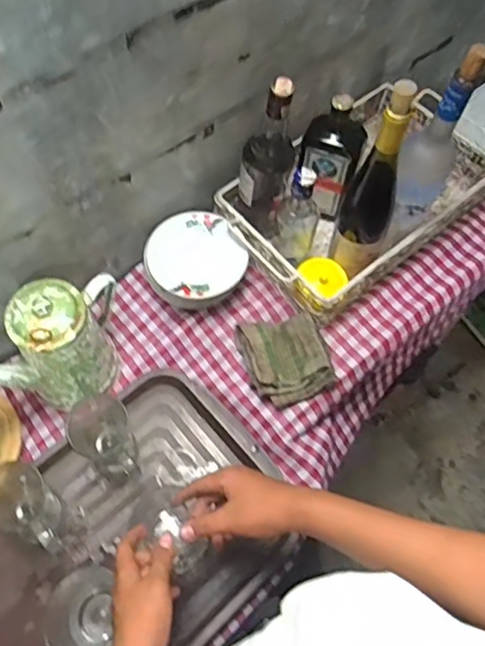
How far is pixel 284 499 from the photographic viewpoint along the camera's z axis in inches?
23.51

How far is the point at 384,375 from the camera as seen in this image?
929 millimetres

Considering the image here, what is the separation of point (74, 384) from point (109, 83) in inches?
15.69

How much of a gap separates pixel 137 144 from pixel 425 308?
0.511 m

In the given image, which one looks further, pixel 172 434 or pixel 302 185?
pixel 172 434

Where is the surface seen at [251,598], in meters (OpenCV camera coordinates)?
(0.007, 0.336, 0.736)

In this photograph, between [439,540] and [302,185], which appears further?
[302,185]

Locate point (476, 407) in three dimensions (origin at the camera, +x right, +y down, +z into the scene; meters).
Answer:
(0.664, 0.231, 1.700)

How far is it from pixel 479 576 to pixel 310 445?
0.353m

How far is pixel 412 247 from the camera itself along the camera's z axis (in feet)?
2.876

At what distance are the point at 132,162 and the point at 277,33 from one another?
10.37 inches

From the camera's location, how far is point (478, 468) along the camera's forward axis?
1614 mm

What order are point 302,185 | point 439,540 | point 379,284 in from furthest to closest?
point 379,284
point 302,185
point 439,540

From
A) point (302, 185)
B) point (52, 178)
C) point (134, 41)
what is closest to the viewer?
point (134, 41)

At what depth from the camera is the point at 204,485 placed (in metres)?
0.646

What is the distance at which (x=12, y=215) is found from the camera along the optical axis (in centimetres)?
63.5

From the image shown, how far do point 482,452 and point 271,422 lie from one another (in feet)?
3.446

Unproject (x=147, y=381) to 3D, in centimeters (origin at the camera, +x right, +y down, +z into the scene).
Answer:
(-14.2, 8.3, 82.9)

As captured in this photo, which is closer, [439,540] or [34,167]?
[439,540]

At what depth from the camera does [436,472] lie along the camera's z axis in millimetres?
1590

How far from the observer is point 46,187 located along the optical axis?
0.641 m

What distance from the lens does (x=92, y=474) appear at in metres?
0.799

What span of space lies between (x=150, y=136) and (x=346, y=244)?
332mm
